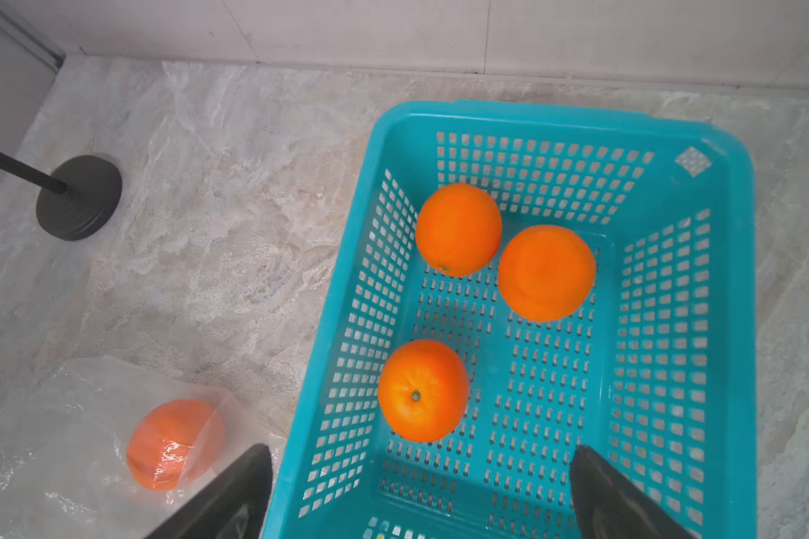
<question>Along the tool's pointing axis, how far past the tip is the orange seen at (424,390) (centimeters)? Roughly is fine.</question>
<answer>11 cm</answer>
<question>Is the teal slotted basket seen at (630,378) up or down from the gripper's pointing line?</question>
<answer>Down</answer>
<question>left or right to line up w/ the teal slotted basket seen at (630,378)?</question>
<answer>Right</answer>
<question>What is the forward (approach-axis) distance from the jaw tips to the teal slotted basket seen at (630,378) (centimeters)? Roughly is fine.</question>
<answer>13 cm</answer>
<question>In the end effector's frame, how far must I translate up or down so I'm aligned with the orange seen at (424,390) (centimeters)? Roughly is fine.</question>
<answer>Down by 9 cm</answer>
